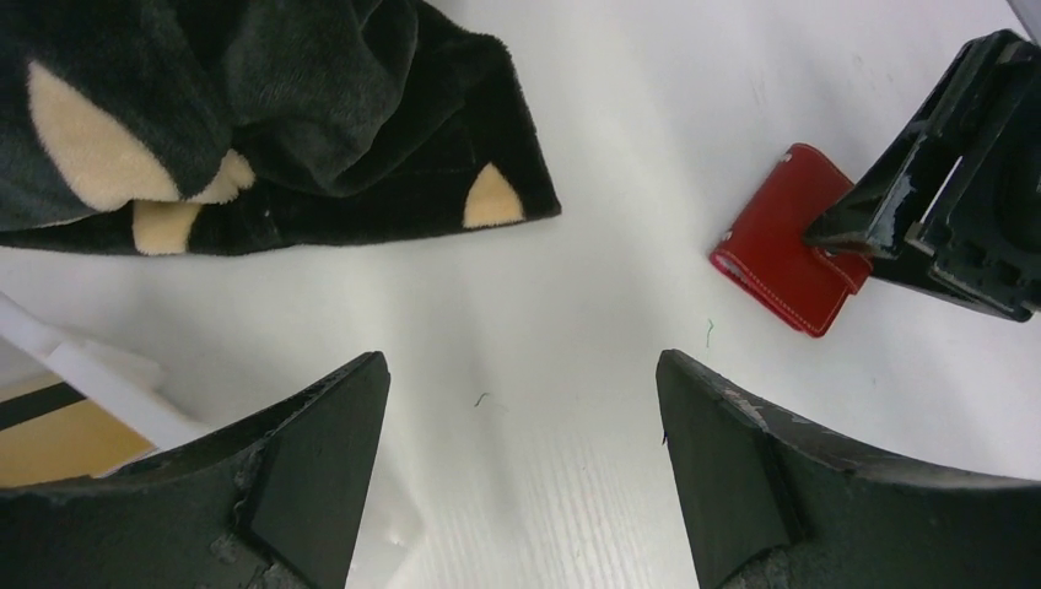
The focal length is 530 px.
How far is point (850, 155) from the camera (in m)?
0.357
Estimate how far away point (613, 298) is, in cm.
30.1
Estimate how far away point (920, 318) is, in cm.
32.9
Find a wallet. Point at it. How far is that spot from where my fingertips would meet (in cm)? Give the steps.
Where the fingertips would meet: pixel (521, 362), depth ≈ 14.9 cm
Wallet: pixel (801, 279), depth ≈ 30.8 cm
Forward = object depth - fingertip depth = 30.8 - 14.9 = 15.9 cm
Right of the fingertips ≈ 16.1 cm
Down from the fingertips ≈ -2.9 cm
Total distance = √(forward² + right² + down²) = √(15.9² + 16.1² + (-2.9)²) = 22.8 cm
